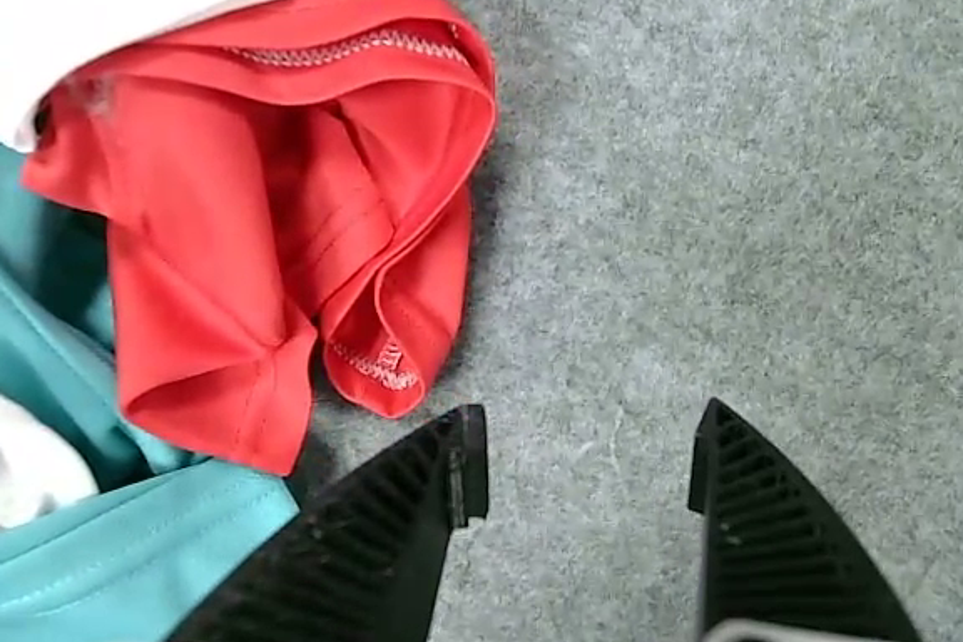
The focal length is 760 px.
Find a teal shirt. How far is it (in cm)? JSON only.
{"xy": [109, 570], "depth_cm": 18.6}
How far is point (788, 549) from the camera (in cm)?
9.3
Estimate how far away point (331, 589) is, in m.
0.089
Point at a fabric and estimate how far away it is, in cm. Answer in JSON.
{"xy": [295, 196], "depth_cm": 20.9}
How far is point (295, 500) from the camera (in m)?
0.245
